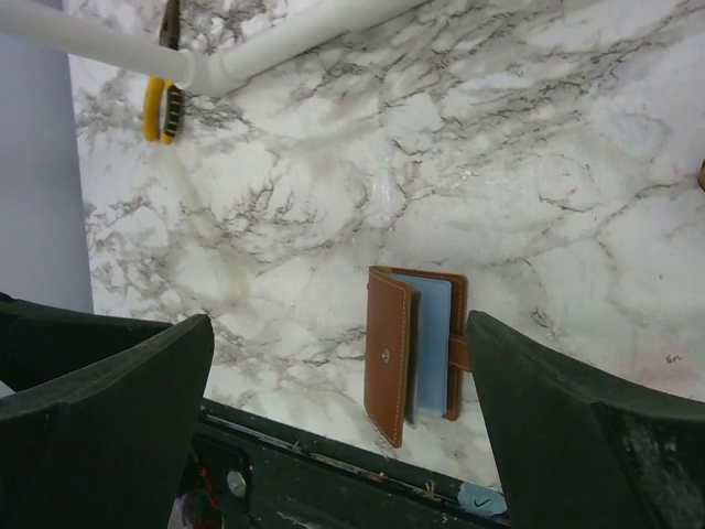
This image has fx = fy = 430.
Pixel [369, 27] sits 30.9 cm from the camera.
The scene depth at pixel [397, 419] is 25.6 cm.
The distance of pixel [619, 390] from pixel [358, 203] is about 27.2 cm.
The depth of pixel [619, 390] is 7.8 cm.
The real-world distance between pixel [369, 27] and pixel [652, 267] is approximately 24.2 cm.
